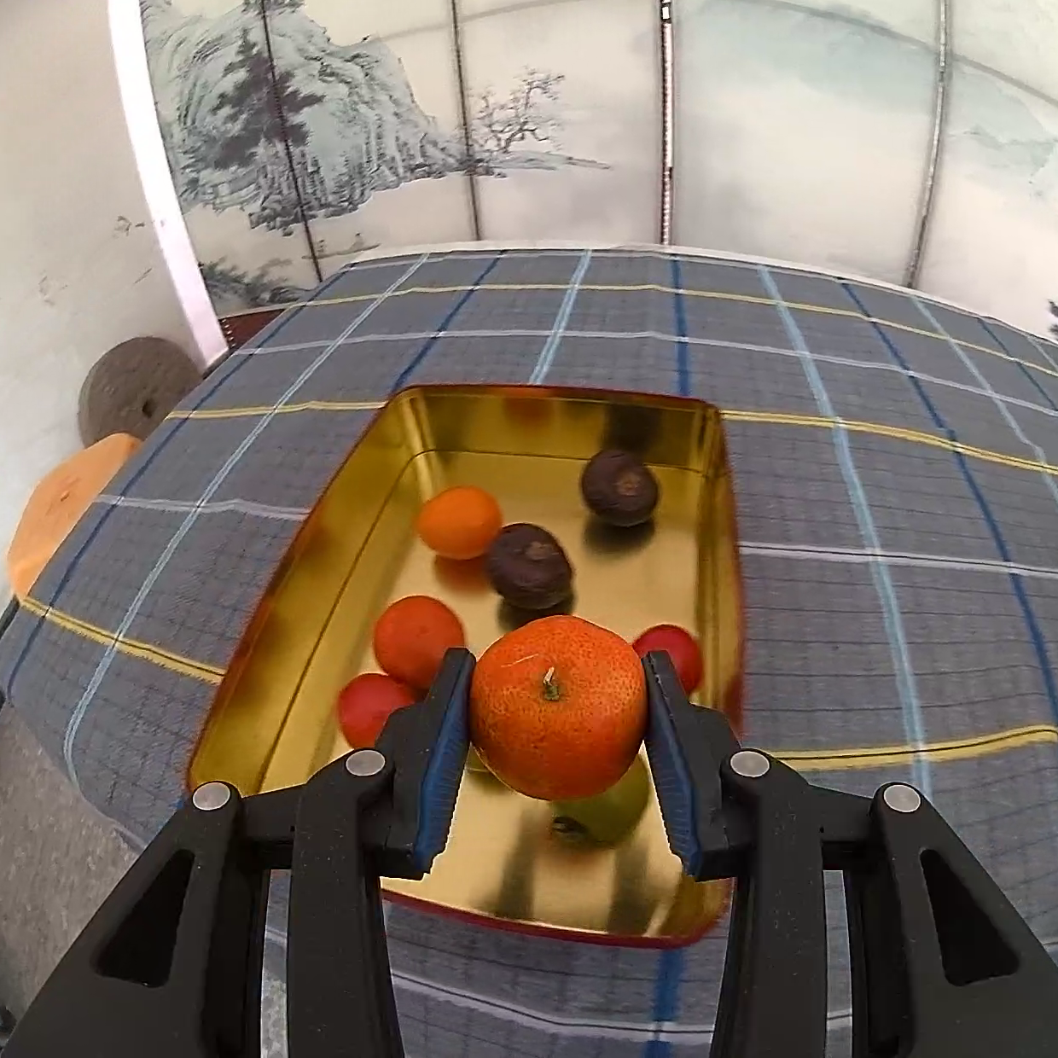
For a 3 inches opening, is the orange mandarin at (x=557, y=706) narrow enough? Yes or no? Yes
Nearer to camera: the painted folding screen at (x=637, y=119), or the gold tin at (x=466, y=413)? The gold tin is in front.
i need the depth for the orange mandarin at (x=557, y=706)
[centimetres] Close to 9.1 centimetres.
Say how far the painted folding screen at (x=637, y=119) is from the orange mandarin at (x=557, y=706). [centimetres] Straight line: 99.8 centimetres.
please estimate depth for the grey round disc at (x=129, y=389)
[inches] It's roughly 44.2 inches from the lens.
